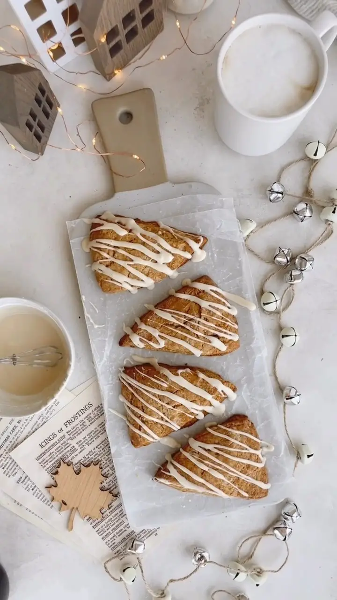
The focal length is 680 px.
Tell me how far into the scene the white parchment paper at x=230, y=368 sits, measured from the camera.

65.2 cm

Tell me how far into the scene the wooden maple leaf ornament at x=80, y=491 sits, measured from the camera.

66.1 cm

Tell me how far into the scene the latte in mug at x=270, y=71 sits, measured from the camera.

56.9 cm

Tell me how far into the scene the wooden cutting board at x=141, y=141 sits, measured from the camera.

65.4 cm

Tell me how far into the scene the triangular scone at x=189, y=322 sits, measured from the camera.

63.5 cm

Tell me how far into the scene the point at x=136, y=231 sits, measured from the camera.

63.3 cm

